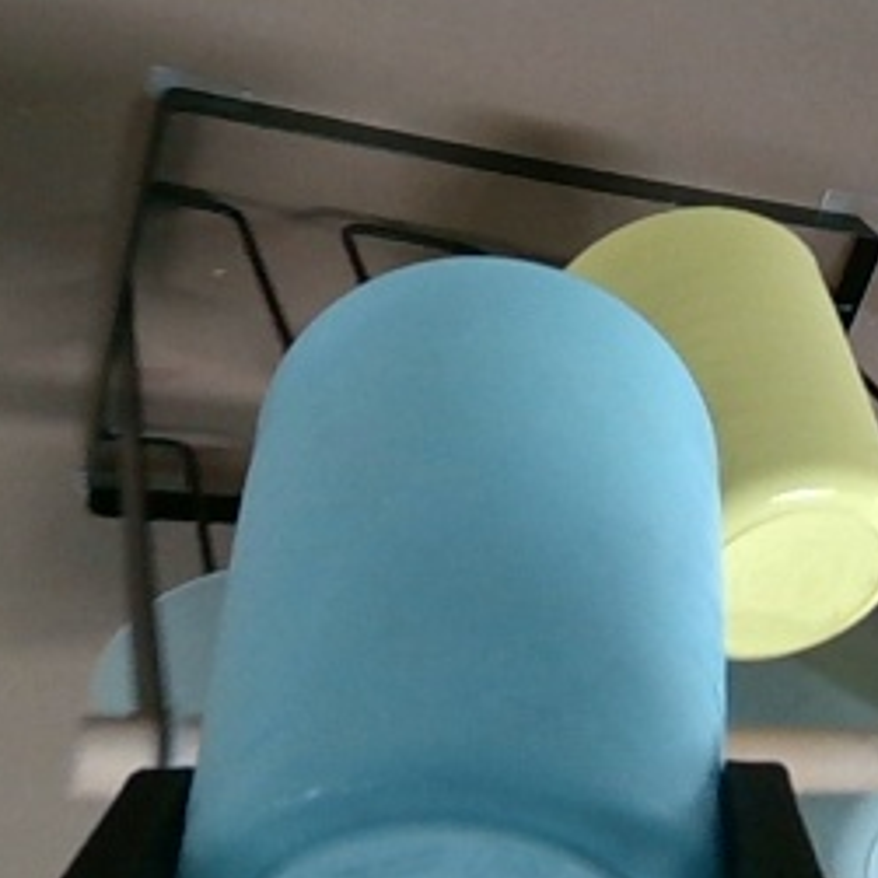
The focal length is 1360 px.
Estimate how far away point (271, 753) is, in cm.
13.5
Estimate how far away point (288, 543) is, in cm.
16.2
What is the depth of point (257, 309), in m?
0.398
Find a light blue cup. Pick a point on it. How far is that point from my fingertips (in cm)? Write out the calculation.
Where the fingertips would meet: at (461, 825), depth: about 16.4 cm
Light blue cup: at (452, 865), depth: about 12.7 cm
Forward = object depth - fingertip depth = 12.7 - 16.4 = -3.7 cm
Right of the fingertips: about 0.2 cm
Down from the fingertips: about -1.0 cm
Straight-line distance = sqrt(forward^2 + right^2 + down^2) = sqrt((-3.7)^2 + 0.2^2 + (-1.0)^2) = 3.8 cm
